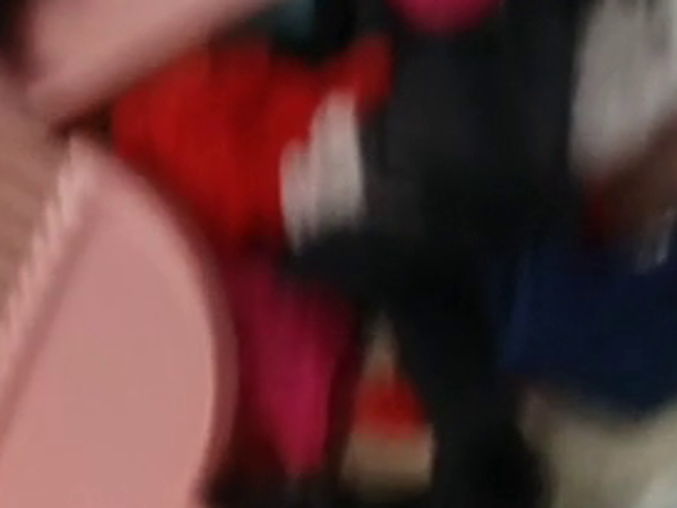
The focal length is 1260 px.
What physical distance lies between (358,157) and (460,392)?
0.149 ft

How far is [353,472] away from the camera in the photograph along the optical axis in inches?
9.46

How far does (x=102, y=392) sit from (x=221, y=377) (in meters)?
0.025

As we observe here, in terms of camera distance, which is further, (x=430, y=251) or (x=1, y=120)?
(x=1, y=120)

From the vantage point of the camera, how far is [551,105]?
201 millimetres

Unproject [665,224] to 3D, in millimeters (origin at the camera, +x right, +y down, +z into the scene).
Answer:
(56, -5, 214)

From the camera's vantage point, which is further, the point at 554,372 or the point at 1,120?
the point at 1,120

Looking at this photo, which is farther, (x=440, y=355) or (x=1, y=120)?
(x=1, y=120)

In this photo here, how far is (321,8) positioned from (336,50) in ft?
0.037

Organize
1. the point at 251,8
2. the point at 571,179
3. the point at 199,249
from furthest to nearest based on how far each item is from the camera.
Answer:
the point at 251,8 > the point at 199,249 > the point at 571,179

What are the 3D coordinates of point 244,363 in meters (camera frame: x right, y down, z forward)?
(-0.018, 0.020, 0.235)

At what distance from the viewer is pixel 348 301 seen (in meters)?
0.239

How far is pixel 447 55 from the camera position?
0.213 meters

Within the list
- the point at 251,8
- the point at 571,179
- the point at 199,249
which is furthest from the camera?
the point at 251,8

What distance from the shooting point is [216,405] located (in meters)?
0.222

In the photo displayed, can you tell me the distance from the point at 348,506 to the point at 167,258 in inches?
2.16

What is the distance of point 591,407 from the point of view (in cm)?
21.8

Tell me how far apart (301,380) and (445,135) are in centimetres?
5.6

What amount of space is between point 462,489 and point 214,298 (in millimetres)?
55

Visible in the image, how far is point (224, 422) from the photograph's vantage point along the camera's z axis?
224 millimetres

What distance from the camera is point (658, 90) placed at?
0.697ft

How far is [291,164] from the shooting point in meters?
0.232

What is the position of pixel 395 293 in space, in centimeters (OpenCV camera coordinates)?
(1.0, 0.7, 22.0)
